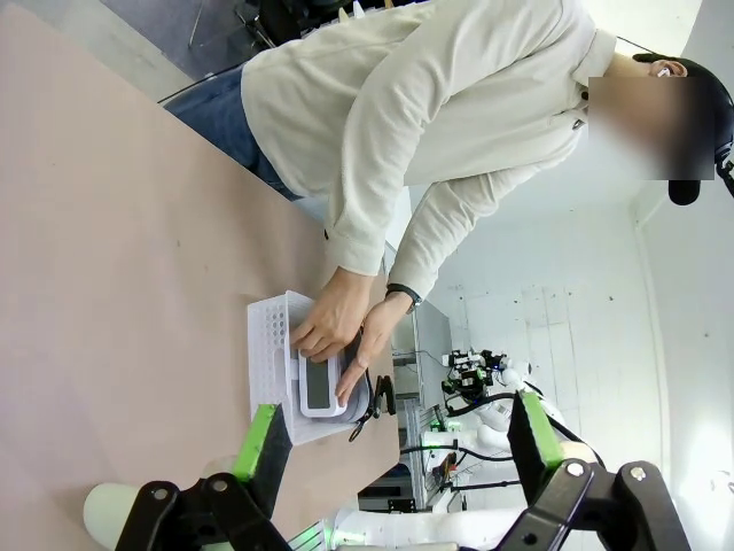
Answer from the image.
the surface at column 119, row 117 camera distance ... 0.39 m
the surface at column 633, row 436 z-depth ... 2.78 m
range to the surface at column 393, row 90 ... 0.48 m
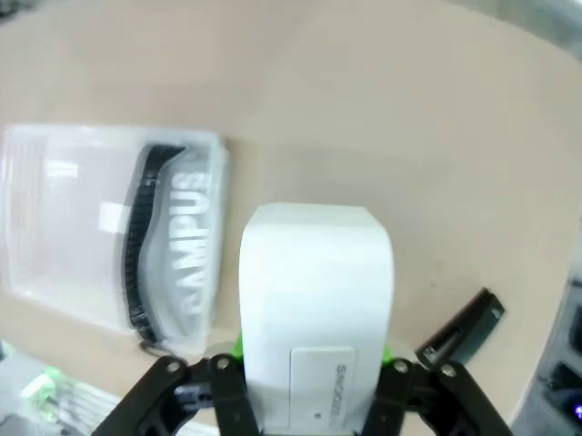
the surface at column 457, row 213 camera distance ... 0.34 m
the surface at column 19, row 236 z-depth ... 0.38 m
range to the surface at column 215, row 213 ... 0.33 m
